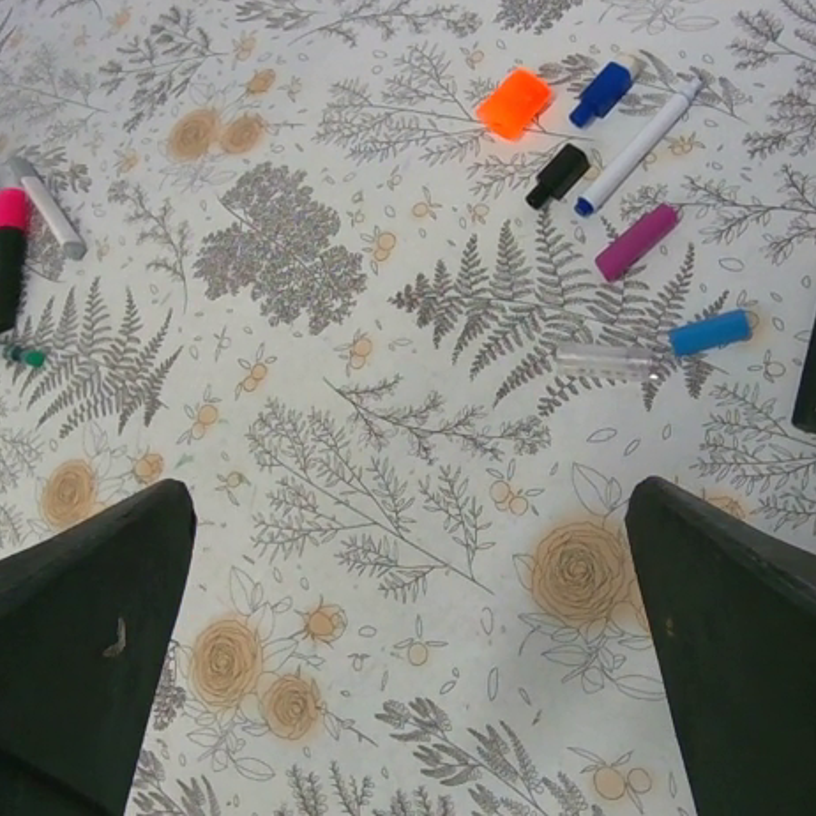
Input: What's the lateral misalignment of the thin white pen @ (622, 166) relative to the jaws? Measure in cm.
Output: right 9.7
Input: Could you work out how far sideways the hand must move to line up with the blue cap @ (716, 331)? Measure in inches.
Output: right 4.9
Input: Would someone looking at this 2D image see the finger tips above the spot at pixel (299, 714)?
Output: yes
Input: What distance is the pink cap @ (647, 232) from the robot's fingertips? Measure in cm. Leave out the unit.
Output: 23.4
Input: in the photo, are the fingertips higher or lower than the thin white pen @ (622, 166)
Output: lower
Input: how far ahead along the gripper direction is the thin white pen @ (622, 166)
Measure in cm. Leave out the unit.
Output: 22.8
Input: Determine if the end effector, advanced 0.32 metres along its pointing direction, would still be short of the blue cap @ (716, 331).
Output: no
